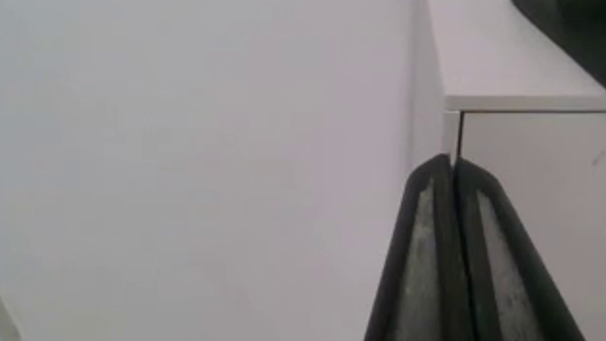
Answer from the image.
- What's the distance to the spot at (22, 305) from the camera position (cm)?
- About 77.8 cm from the camera.
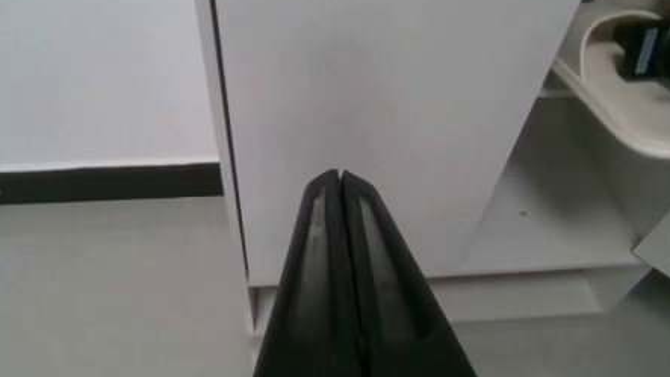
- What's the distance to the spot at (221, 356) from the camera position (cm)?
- About 56.1 cm from the camera.
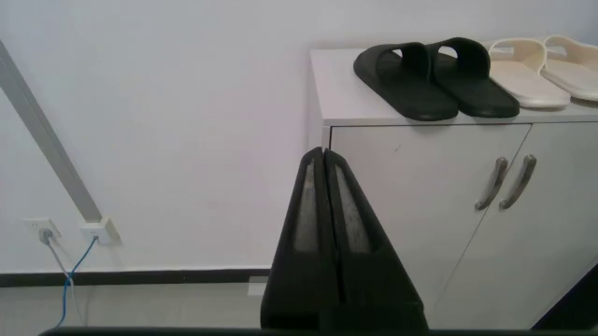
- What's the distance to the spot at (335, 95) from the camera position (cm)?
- About 34.9 cm from the camera.
